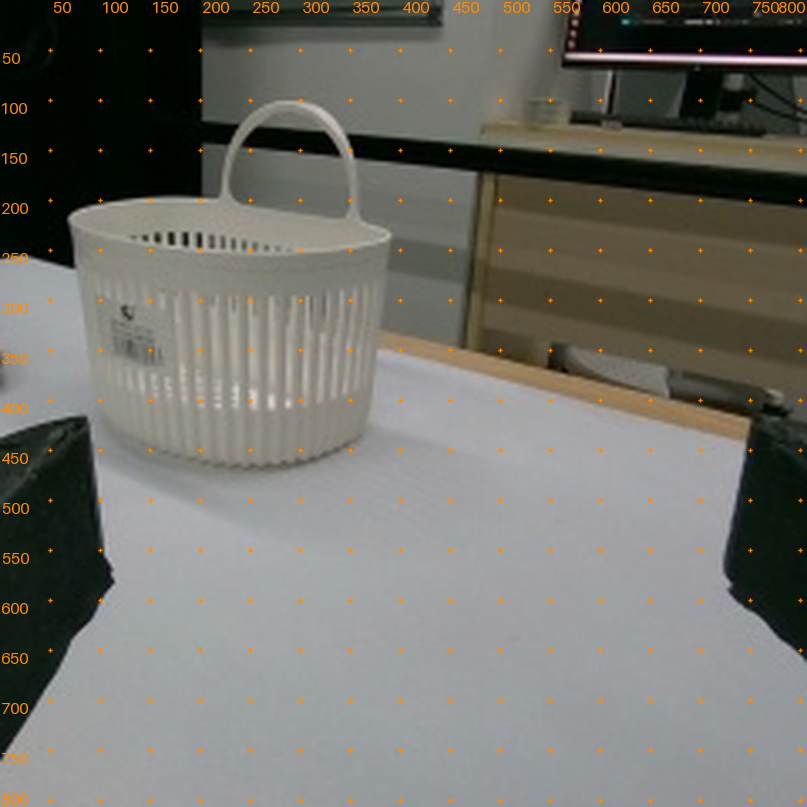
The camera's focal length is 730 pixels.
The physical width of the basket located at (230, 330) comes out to 5.4 inches.
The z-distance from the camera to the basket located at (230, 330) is 12.1 inches.
